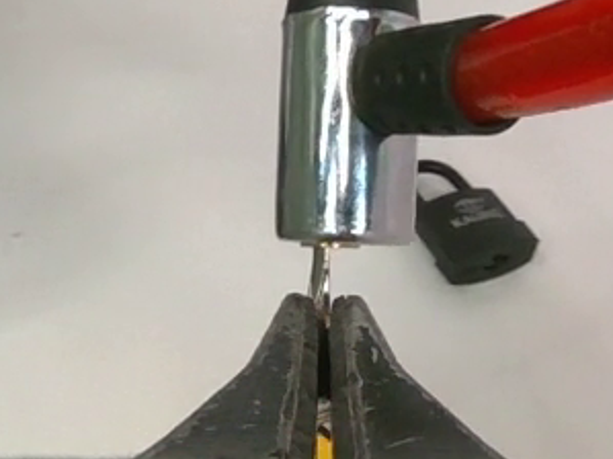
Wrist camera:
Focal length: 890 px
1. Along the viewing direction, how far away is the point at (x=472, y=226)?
18.9 inches.
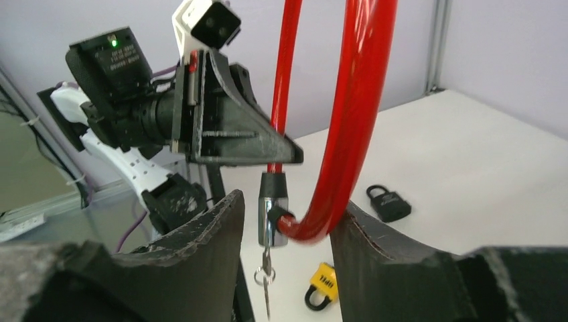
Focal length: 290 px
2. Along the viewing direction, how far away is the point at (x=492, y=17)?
25.7 inches.
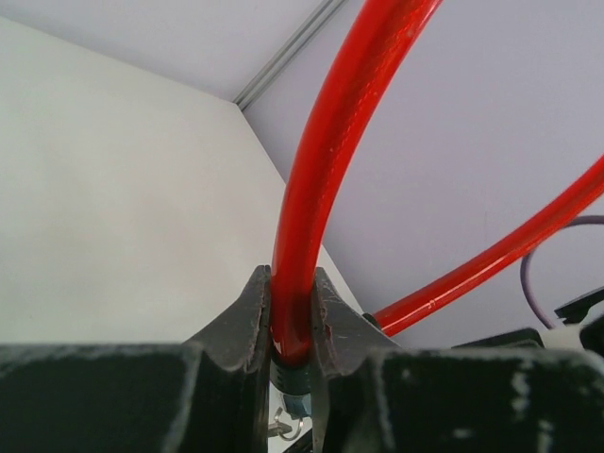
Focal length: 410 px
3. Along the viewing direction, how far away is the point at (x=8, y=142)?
17.9 inches.
